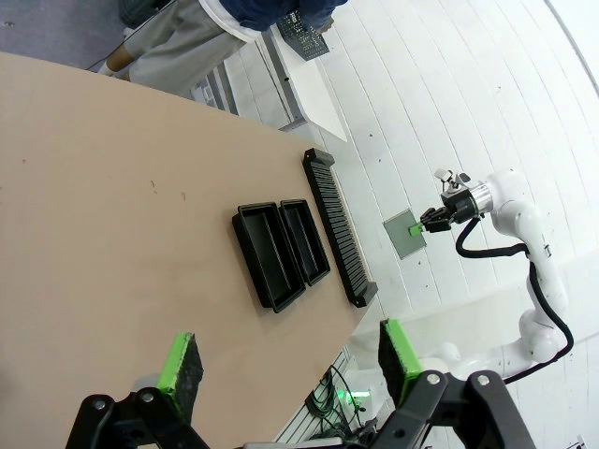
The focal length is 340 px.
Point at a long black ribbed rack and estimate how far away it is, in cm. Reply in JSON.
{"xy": [360, 290], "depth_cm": 99.4}
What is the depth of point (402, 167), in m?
1.996
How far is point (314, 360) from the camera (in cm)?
66.4
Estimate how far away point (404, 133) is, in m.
1.964
